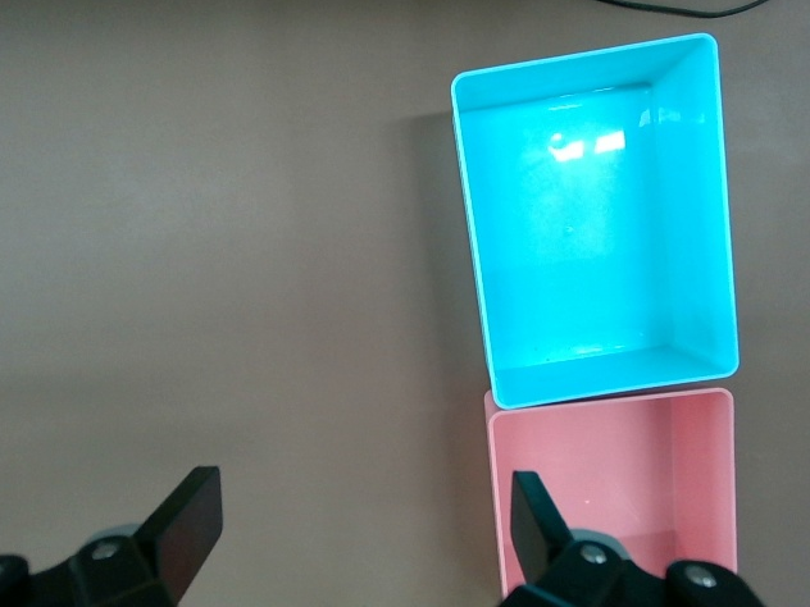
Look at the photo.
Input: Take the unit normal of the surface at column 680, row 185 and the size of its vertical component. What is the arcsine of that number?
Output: 3°
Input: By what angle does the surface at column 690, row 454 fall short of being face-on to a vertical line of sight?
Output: 86°
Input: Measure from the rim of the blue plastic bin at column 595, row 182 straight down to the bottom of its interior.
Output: 9.6 cm
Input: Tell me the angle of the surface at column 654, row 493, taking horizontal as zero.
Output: 0°
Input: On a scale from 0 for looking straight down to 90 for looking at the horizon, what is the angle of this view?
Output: 7°
